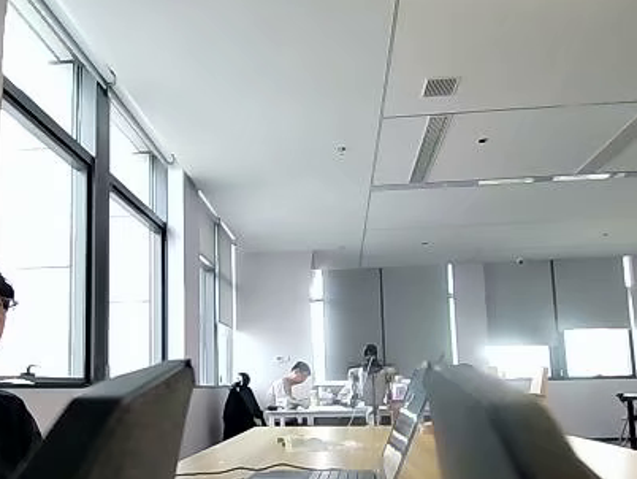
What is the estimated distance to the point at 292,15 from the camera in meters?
2.376

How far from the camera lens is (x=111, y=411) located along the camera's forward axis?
2.45 inches

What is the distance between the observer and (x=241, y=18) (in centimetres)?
238.6

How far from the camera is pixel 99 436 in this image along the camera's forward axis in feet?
0.191

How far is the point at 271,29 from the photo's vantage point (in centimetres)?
244.6

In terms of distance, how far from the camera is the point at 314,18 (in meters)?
2.399

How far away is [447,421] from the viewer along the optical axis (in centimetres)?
7.9

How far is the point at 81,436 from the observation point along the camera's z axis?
58 millimetres

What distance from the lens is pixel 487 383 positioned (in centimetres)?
7.6
